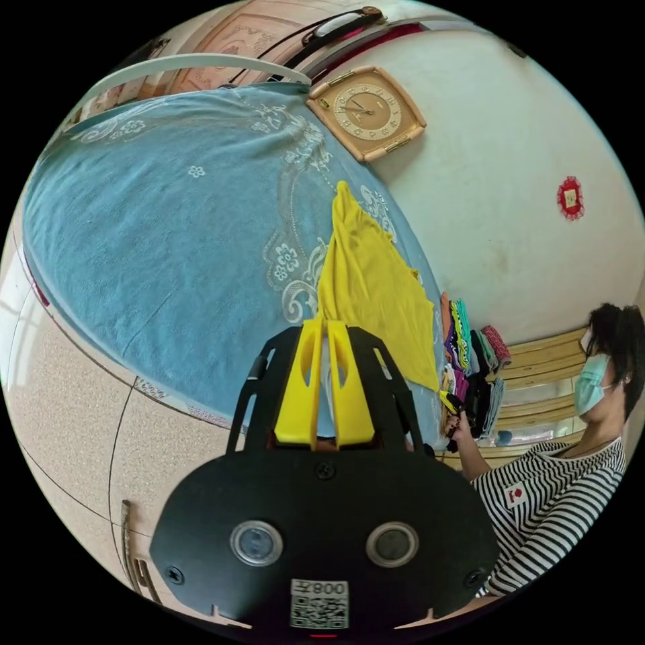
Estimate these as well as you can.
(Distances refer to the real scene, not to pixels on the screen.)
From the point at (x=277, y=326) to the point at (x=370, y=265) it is 37 centimeters.
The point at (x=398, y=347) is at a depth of 58 centimeters.
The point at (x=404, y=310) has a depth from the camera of 69 centimeters.
